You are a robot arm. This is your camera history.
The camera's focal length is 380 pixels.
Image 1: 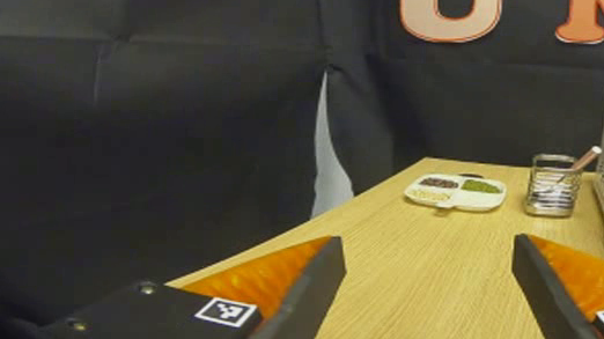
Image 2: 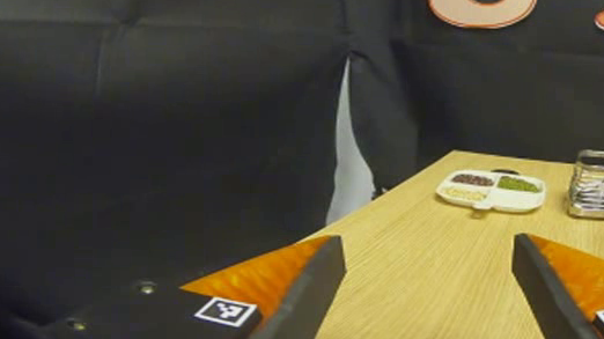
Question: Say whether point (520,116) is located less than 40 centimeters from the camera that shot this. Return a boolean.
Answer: false

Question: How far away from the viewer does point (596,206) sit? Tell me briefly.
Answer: Point (596,206) sits about 42.4 centimeters away.

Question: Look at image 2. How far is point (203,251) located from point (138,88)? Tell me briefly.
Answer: 44.1 centimeters

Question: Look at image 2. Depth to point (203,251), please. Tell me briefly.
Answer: Point (203,251) sits about 86.8 centimeters away.

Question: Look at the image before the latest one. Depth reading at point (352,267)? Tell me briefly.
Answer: About 44.3 centimeters from the camera.

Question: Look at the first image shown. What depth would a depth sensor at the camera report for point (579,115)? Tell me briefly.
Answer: Maybe 70.5 centimeters.

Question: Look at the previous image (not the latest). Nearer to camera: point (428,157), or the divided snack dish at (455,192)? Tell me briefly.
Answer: It looks like the divided snack dish at (455,192) is nearer.

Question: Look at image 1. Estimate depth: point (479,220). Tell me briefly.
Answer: Approximately 54.2 centimeters.

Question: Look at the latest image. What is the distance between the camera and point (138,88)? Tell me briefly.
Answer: Close to 66.1 centimeters.

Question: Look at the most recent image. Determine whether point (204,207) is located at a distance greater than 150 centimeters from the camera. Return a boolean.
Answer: false

